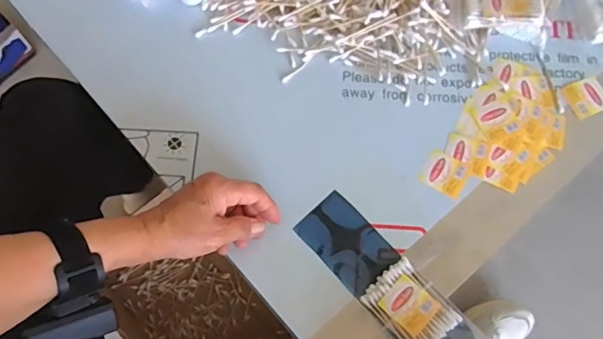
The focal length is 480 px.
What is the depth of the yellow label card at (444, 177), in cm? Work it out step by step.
Endpoints: (425, 162), (465, 185)
Actual size ≈ 4.5 cm
Size in the image = √((465 - 425)² + (185 - 162)²) = 46 px
Depth = focal length · actual size / size in the image = 480 · 4.5 / 46 = 47.0 cm
